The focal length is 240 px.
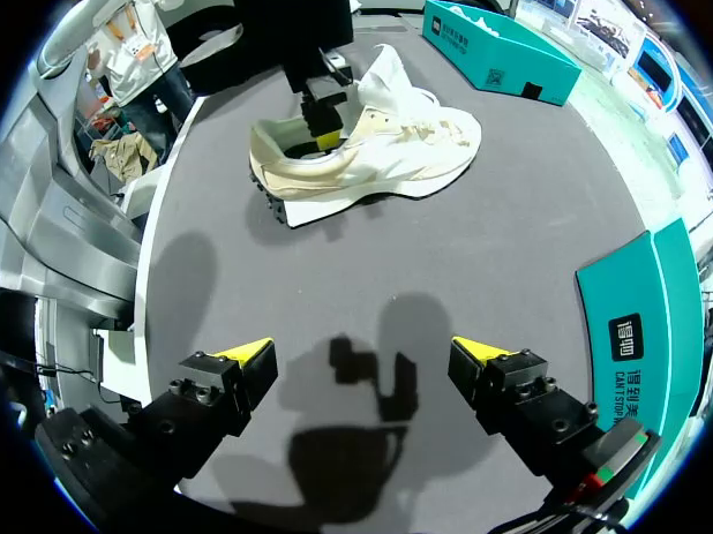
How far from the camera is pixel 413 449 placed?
0.640 ft

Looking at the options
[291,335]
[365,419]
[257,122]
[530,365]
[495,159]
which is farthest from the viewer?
[495,159]

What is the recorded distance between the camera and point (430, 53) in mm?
420

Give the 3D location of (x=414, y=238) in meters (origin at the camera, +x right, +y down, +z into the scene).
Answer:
(0.065, -0.032, 0.266)

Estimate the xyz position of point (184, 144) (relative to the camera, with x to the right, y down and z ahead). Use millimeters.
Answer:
(-358, -244, 363)

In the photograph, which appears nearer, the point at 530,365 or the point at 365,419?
the point at 530,365

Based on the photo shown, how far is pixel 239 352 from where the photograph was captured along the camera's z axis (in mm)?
89

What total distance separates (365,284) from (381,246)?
0.05 meters

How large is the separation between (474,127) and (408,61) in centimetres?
33.0

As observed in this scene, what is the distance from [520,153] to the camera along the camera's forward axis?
0.985 feet

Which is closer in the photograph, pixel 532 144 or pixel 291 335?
pixel 291 335

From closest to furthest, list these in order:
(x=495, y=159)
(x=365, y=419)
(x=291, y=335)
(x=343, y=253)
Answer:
(x=365, y=419) < (x=291, y=335) < (x=343, y=253) < (x=495, y=159)

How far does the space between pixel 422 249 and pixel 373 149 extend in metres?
0.12

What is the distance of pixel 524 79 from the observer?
0.30m

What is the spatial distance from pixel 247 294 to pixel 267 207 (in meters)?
0.11

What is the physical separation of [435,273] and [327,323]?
0.408 feet

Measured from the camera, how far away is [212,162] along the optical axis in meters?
0.33

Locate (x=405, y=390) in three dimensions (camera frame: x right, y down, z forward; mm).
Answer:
(47, 123, 217)

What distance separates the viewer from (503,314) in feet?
0.76

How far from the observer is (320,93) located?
4.45 inches

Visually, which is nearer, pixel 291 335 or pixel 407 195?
pixel 291 335

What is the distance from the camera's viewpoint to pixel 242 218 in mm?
289

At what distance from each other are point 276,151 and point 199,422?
209mm
